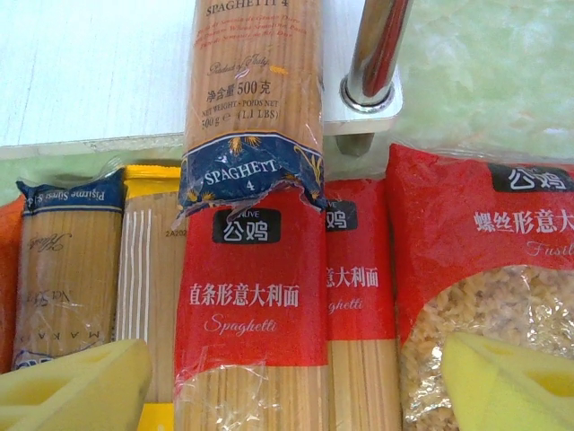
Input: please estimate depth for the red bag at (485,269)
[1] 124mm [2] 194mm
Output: 2
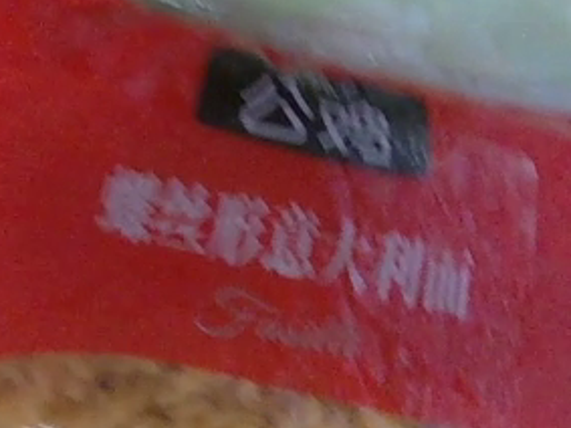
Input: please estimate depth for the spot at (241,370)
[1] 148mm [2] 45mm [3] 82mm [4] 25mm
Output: 1
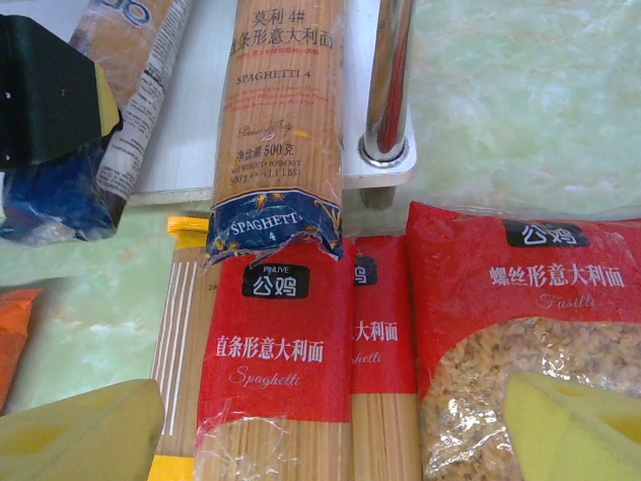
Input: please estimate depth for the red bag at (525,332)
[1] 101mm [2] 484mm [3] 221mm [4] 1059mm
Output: 3
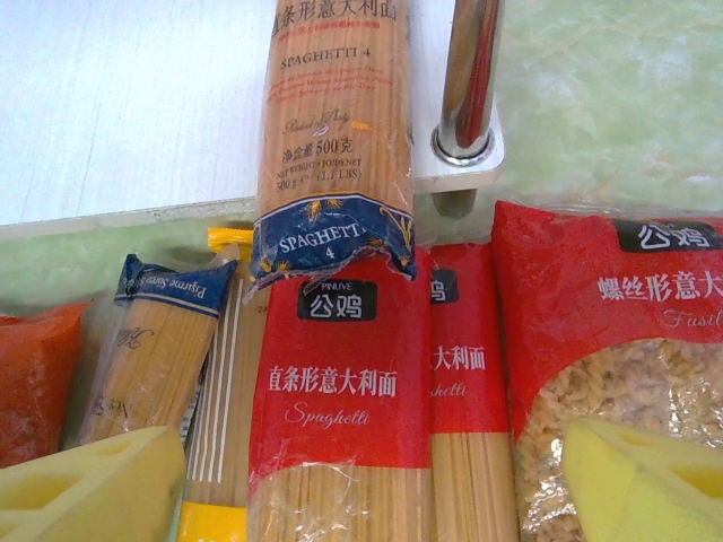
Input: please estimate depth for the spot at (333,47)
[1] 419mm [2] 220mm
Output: 2
